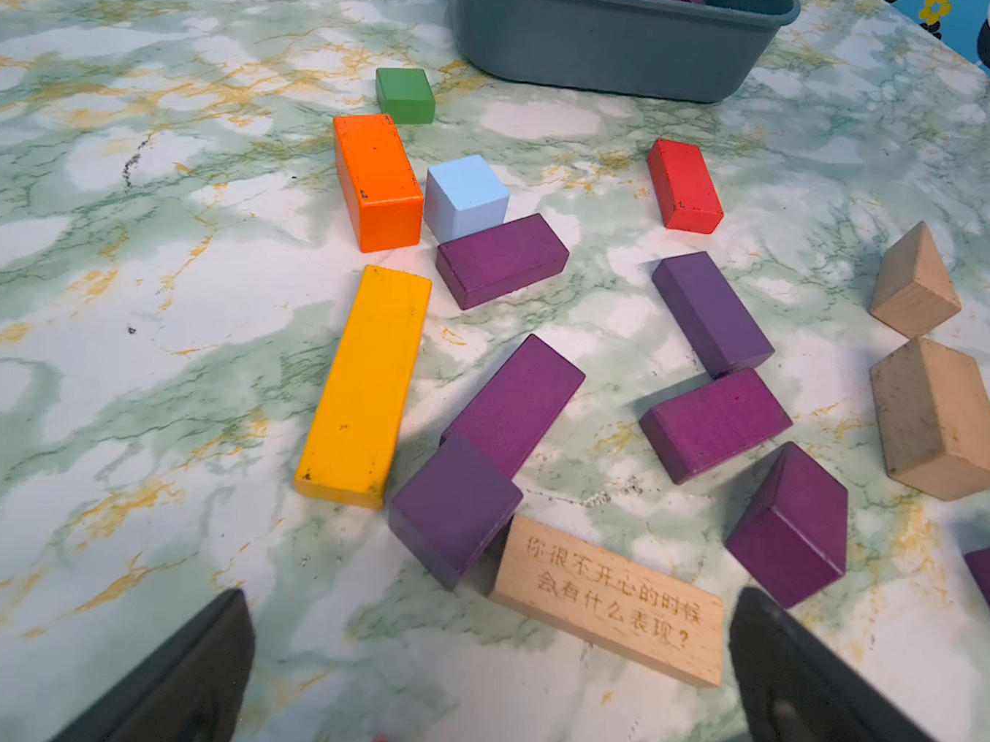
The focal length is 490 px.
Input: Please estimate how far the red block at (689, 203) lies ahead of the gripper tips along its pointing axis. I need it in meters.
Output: 0.219 meters.
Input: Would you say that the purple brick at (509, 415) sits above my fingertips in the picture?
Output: Yes.
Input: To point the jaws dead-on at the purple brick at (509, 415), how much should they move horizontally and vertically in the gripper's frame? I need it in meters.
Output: Right 0.011 meters / down 0.023 meters.
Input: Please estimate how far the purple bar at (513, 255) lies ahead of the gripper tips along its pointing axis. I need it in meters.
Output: 0.163 meters.
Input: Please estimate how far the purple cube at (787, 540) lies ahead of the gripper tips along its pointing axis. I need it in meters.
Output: 0.064 meters.
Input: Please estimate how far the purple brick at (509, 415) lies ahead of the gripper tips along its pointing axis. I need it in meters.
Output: 0.093 meters.
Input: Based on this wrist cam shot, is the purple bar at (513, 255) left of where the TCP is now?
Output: No.
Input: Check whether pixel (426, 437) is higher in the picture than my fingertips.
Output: Yes.
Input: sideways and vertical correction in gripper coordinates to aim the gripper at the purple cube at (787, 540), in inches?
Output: Right 4.3 inches / down 2.1 inches.
